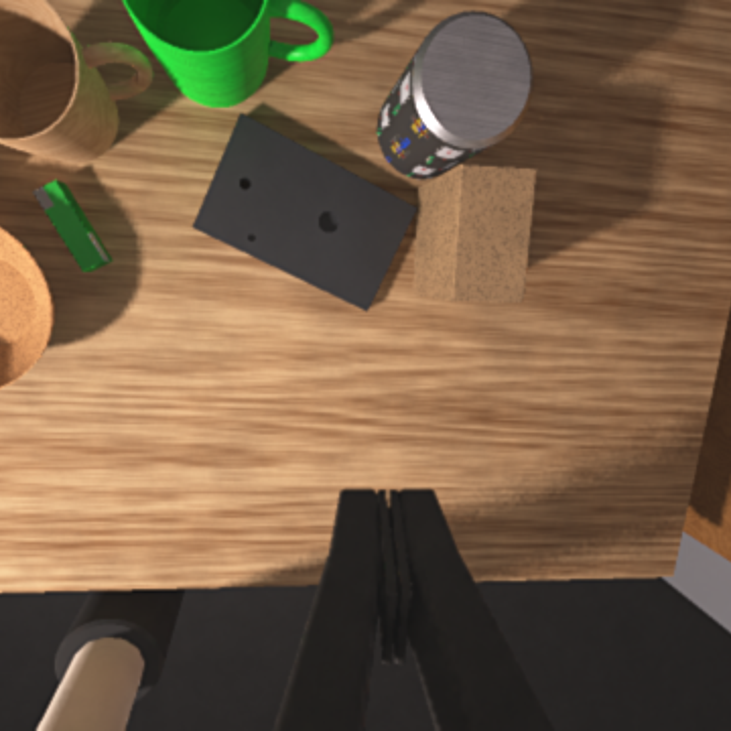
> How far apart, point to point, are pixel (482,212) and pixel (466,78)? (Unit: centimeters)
8
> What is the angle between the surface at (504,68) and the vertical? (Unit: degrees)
90
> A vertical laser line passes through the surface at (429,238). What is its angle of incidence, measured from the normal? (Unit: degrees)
90
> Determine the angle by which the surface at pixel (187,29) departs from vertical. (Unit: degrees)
90
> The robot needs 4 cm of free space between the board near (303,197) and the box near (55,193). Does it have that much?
yes
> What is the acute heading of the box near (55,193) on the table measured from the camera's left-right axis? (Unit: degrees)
64
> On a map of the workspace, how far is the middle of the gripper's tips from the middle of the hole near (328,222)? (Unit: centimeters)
10
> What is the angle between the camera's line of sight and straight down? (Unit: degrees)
15
